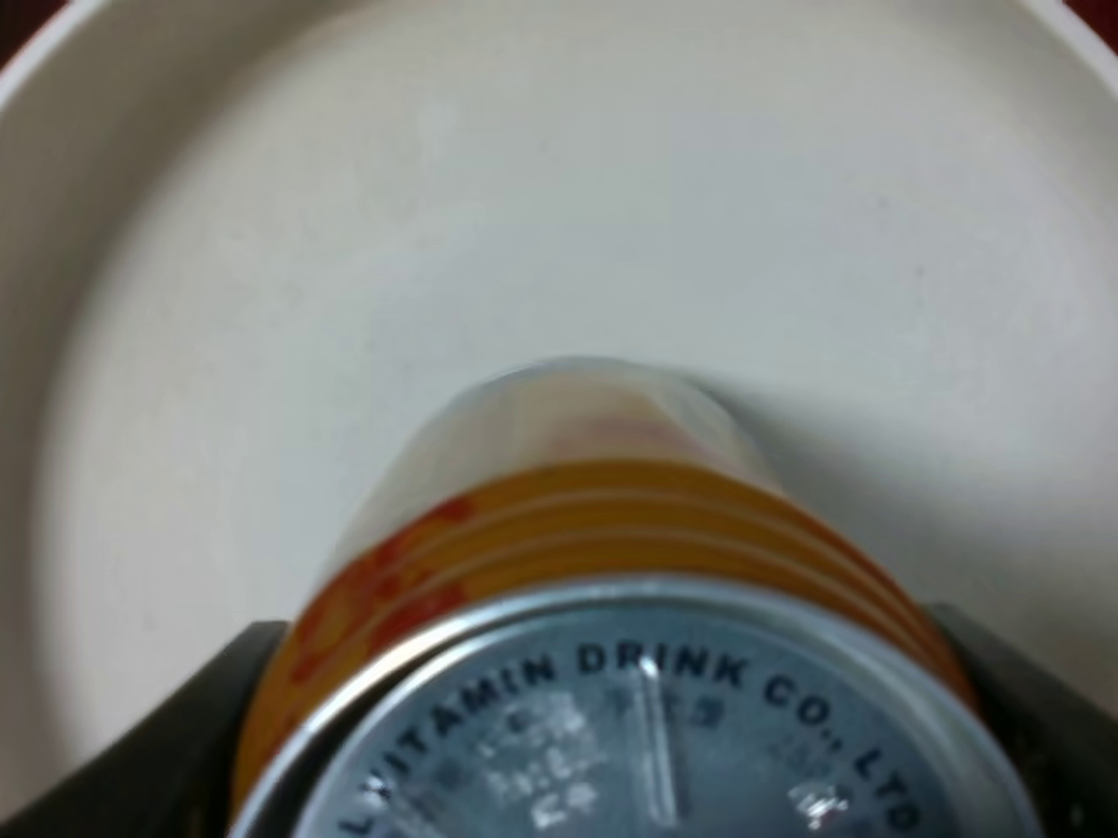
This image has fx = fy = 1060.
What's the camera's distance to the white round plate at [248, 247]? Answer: Around 18.0 centimetres
